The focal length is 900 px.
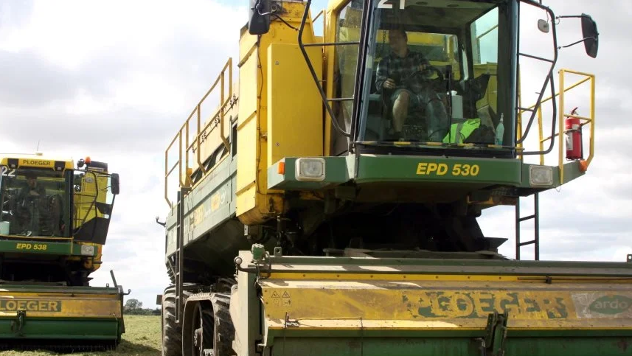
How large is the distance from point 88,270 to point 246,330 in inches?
458

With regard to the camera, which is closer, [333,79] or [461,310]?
[461,310]

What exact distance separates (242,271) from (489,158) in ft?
7.72

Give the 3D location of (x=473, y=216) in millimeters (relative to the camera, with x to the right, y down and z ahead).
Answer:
(1469, 359, 8418)

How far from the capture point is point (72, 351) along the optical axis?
1415cm

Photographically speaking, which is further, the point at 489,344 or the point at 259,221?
the point at 259,221

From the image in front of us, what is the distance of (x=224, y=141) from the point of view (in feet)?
31.4

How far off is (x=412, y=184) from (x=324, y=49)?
5.02ft

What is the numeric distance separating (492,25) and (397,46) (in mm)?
888

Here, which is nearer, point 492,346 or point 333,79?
point 492,346

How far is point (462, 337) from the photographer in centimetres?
646

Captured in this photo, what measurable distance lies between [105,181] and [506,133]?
11.0 meters

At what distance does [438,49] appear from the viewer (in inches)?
301

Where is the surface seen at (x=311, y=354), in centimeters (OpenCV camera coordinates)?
(-3, 122, 618)

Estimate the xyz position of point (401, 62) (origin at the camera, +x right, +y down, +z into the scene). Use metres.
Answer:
(0.71, -0.97, 7.52)

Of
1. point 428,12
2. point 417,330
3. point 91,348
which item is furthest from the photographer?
point 91,348

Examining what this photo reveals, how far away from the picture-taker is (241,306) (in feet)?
21.6

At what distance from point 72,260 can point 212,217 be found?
761 centimetres

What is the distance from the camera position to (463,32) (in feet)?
25.4

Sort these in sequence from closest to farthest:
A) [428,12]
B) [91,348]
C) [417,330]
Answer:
[417,330]
[428,12]
[91,348]

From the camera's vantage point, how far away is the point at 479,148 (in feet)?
24.6

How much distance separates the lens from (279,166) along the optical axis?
7220mm

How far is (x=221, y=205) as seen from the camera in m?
9.67
